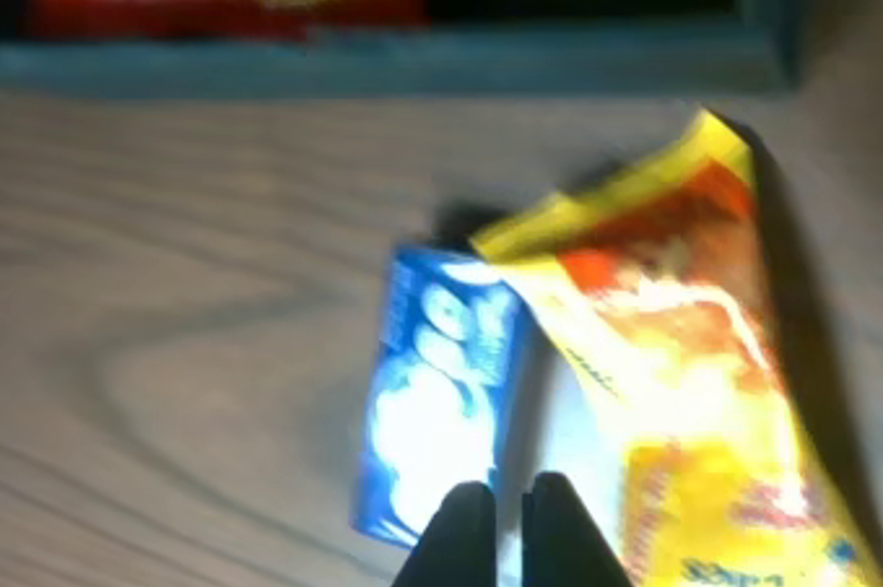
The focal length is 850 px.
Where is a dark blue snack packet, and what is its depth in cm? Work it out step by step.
Pixel: (458, 325)
Edges: (373, 389), (509, 412)
Apparent size = sqrt((509 - 373)^2 + (412 - 389)^2) = 138 px
True size ≈ 3.5 cm
Distance = focal length * true size / apparent size = 850 * 3.5 / 138 = 21.6 cm
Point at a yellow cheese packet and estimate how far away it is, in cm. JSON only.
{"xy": [632, 258], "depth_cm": 17.5}
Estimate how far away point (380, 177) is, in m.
0.234
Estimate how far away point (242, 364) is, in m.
0.254
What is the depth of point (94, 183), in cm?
27.3
